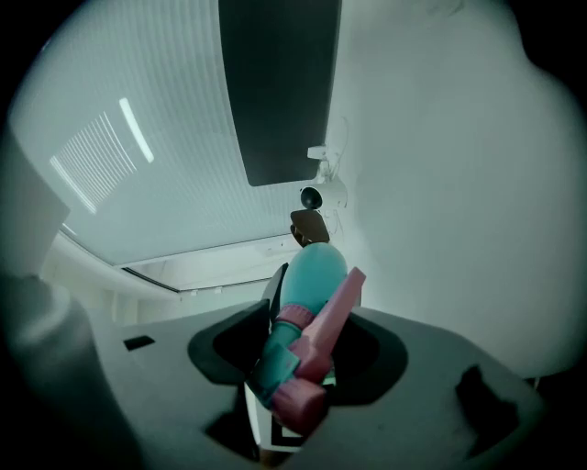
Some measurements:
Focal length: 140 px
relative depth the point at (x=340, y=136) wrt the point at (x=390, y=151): 0.113m
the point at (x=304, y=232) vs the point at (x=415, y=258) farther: the point at (x=304, y=232)
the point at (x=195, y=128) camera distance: 0.274m
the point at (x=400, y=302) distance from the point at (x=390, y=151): 0.259m
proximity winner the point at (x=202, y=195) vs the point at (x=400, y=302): the point at (x=400, y=302)
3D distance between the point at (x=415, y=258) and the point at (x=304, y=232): 0.365m
